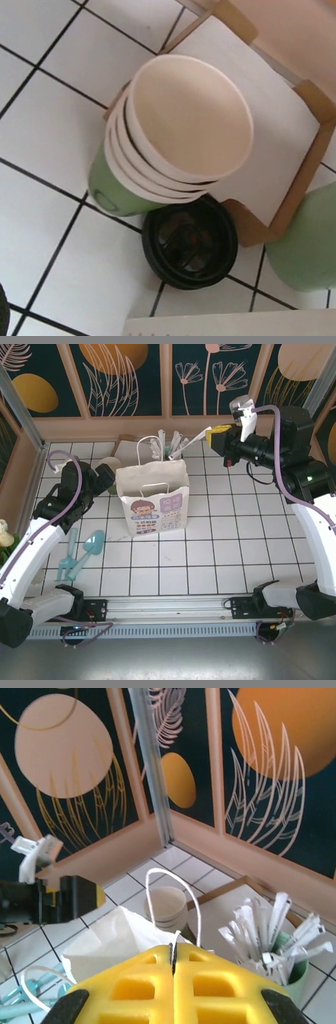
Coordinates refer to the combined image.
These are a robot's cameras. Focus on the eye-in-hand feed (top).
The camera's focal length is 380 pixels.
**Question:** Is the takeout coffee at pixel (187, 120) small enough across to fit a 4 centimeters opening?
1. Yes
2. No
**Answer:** 2

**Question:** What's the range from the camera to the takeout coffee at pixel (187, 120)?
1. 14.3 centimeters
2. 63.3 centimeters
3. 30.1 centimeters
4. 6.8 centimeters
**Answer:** 3

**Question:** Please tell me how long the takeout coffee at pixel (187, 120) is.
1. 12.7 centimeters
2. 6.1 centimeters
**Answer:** 1

